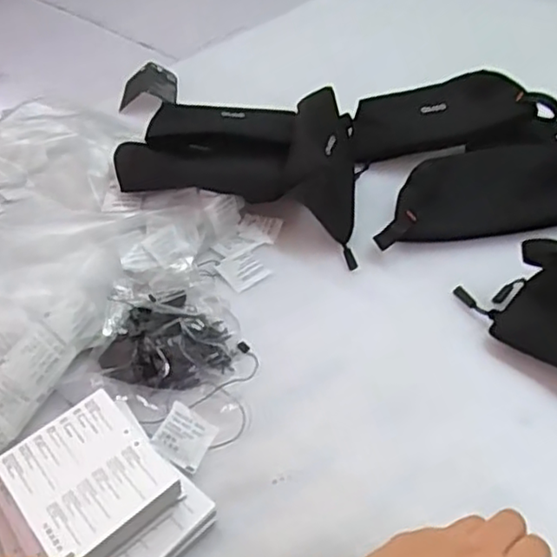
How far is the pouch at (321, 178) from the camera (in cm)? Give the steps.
Opposite edges: (324, 87), (353, 269)
Real span ~ 19.7 cm
Span in the image = sqrt((353 - 324)**2 + (269 - 87)**2) = 184 px
Focal length ~ 660 px
Depth = focal length * real span / span in the image = 660 * 19.7 / 184 = 70.7 cm
